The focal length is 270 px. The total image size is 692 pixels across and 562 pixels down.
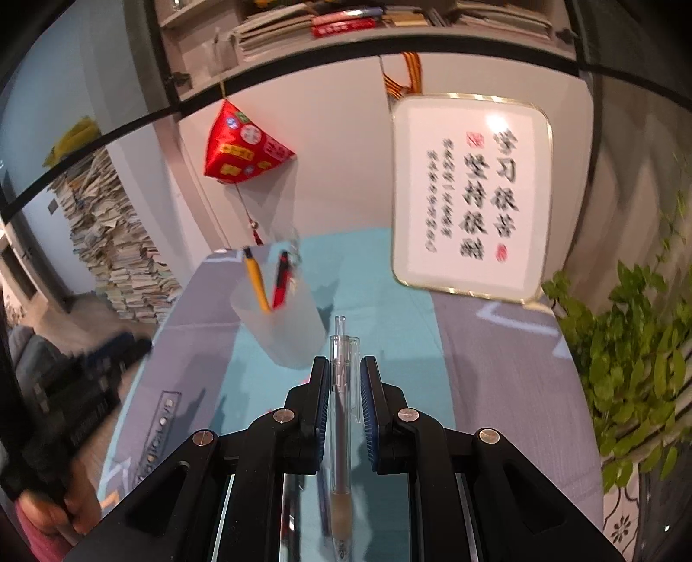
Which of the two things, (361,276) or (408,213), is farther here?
(361,276)

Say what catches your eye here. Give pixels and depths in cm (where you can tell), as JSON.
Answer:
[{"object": "framed calligraphy board", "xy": [469, 194], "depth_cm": 26.2}, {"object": "red pen", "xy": [281, 281], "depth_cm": 25.9}, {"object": "frosted pen cup", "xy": [281, 324], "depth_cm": 23.0}, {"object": "clear pen", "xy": [341, 389]}, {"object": "yellow pen", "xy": [255, 281], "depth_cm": 25.7}, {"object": "green plant", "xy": [626, 354]}]

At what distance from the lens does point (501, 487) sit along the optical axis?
0.04 meters

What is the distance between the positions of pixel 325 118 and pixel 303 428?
58.5 cm

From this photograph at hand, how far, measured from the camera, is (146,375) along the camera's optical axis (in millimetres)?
305

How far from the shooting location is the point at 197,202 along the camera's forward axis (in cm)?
62.7

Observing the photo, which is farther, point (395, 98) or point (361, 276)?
point (395, 98)

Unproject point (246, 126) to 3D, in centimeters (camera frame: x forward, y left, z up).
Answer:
(43.8, 19.9, 34.4)

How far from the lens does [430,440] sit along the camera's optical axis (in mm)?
66

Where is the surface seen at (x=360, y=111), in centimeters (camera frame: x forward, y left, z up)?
(46.3, -3.4, 38.5)

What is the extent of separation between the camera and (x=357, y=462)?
19.8 cm

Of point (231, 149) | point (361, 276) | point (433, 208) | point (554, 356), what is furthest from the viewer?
point (231, 149)

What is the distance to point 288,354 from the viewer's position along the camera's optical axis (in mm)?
262

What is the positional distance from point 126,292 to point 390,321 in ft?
4.79

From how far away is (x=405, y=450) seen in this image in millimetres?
69

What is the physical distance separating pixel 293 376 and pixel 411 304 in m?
0.16

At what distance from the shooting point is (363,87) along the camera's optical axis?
42.3cm

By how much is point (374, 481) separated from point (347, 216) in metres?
0.59
